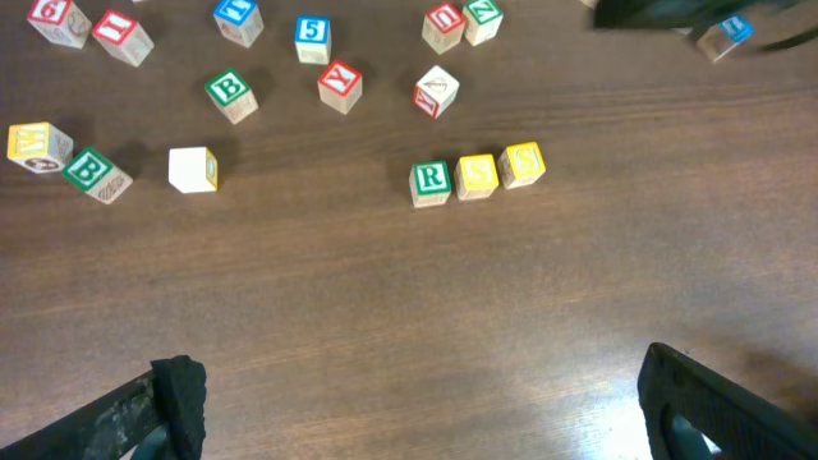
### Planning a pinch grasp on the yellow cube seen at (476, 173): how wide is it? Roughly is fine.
Something like 0.04 m.

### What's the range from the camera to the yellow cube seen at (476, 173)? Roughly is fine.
The yellow cube seen at (476, 173) sits about 0.36 m away.

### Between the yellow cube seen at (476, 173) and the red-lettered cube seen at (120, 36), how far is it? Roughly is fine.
Around 0.34 m, point to point.

